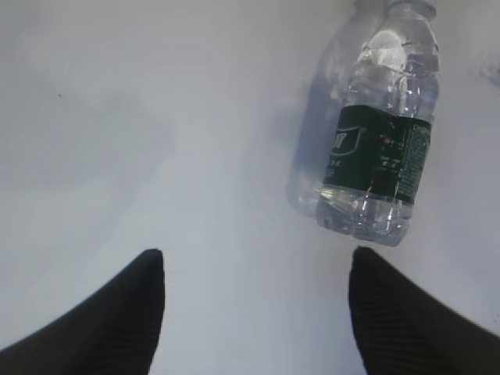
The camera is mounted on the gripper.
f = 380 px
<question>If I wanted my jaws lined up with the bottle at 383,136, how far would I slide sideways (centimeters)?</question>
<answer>7.8 cm right</answer>
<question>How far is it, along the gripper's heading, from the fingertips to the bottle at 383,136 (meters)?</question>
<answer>0.129 m</answer>
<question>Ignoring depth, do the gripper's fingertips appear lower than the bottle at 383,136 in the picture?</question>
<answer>yes</answer>
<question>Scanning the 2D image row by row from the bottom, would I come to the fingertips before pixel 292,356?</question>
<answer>no</answer>
